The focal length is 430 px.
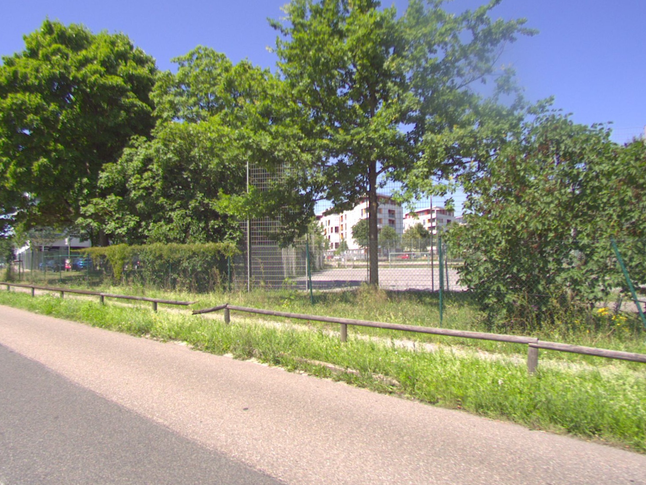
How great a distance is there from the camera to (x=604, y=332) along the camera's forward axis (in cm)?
669

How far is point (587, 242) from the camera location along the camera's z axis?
8762mm

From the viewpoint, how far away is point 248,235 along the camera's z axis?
18344 mm

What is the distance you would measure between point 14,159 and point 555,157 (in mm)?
24201

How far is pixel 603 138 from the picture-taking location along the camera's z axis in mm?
7731

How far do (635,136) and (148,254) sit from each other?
1592cm

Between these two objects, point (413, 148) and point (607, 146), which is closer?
point (607, 146)

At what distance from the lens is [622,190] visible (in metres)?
8.92

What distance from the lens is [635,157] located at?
7.80 meters

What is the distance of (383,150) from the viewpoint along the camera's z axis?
13694mm

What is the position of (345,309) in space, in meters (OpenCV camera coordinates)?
(0.55, 1.65, 11.02)

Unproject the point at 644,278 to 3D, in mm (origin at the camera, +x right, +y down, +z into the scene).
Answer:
(5397, 597, 7684)

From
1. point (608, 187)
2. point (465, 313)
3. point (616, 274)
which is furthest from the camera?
point (465, 313)

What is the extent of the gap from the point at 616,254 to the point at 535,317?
5.30 ft

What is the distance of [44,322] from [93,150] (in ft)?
58.8

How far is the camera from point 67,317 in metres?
10.2

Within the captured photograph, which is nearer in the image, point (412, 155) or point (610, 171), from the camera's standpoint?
point (610, 171)

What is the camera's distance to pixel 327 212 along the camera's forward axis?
17.3 m

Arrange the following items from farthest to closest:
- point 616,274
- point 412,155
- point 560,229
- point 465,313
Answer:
point 412,155 > point 465,313 > point 560,229 > point 616,274

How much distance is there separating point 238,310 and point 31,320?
4823 millimetres

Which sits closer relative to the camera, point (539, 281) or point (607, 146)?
point (539, 281)

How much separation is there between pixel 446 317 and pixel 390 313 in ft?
4.15

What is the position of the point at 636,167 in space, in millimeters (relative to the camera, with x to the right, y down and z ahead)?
(5162, -1201, 7530)
